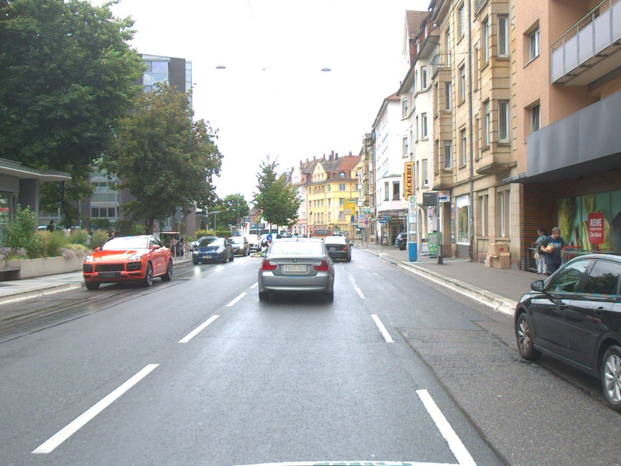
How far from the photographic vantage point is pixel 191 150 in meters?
46.6

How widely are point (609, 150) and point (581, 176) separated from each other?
21.0 feet

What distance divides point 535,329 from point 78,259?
25.6 m

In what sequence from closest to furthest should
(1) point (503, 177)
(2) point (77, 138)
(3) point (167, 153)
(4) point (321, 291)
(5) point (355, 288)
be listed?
(4) point (321, 291) → (5) point (355, 288) → (1) point (503, 177) → (2) point (77, 138) → (3) point (167, 153)

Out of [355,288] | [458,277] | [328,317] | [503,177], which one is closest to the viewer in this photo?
[328,317]

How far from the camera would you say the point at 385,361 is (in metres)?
7.57

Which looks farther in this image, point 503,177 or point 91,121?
point 91,121

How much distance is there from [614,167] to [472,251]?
13.4 m

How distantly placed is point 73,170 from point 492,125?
95.7 feet

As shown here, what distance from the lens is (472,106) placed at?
102 ft

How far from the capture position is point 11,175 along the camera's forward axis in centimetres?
3155

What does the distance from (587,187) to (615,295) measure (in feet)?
50.9

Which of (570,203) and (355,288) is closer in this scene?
(355,288)

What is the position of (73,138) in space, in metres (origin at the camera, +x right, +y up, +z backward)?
(-14.51, 5.52, -38.86)

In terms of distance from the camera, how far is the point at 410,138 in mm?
53270

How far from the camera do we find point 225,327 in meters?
10.3

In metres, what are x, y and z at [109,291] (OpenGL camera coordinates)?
(-6.21, -1.71, -19.57)

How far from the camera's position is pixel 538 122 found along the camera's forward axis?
22508mm

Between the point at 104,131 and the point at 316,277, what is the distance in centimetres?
3168

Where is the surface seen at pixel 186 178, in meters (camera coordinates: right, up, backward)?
(-8.85, 3.74, -45.06)

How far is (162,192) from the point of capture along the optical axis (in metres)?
45.4

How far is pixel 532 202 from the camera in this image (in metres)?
23.3

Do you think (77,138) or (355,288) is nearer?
(355,288)
